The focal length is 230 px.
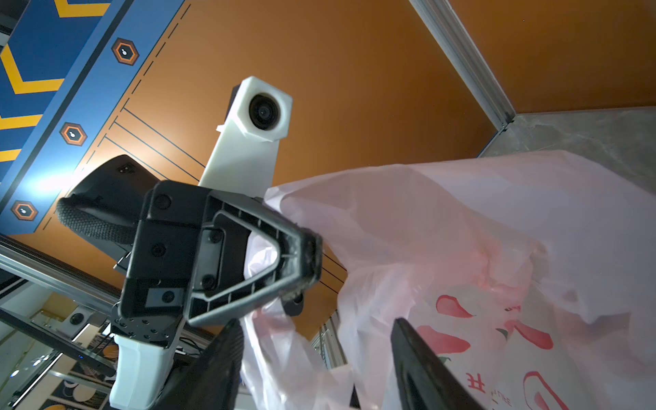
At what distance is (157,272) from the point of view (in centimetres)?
11.7

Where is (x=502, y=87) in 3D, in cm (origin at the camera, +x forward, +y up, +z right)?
(61.8, 28.0, 49.0)

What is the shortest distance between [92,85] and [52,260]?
393mm

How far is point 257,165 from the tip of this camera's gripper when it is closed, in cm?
10.2

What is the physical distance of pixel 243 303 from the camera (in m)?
0.097

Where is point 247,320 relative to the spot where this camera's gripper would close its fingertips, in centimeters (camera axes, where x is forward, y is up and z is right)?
(3.2, -1.2, -3.9)

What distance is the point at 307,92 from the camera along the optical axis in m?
0.559

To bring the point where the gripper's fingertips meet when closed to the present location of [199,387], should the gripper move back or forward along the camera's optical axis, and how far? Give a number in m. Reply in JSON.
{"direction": "back", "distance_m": 0.032}

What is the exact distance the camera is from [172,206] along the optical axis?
121mm

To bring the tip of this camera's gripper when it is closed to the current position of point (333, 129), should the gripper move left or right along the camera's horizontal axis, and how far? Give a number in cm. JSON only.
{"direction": "right", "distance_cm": 3.5}

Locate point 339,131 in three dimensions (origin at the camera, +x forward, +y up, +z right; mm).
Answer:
(598, 165, 49)

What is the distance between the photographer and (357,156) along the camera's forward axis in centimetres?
62.4

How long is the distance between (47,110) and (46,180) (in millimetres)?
142

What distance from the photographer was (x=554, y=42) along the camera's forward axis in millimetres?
454

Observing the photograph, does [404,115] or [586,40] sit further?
[404,115]

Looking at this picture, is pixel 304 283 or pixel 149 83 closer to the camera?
pixel 304 283

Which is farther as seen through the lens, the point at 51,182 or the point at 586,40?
the point at 51,182

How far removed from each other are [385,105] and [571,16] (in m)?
0.344

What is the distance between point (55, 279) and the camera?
526mm

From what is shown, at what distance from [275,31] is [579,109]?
2.308ft

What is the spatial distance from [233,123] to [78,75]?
57.2 centimetres

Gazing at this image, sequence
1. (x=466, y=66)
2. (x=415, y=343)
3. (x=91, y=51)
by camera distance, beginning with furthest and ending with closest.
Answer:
(x=466, y=66)
(x=91, y=51)
(x=415, y=343)

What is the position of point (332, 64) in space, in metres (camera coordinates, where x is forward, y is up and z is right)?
(0.554, 0.303, 0.031)

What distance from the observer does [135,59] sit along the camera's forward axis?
47.5 cm

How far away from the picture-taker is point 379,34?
0.558 meters

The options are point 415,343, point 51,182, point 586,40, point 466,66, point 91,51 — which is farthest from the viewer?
point 466,66

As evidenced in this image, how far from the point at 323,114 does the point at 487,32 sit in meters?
0.417
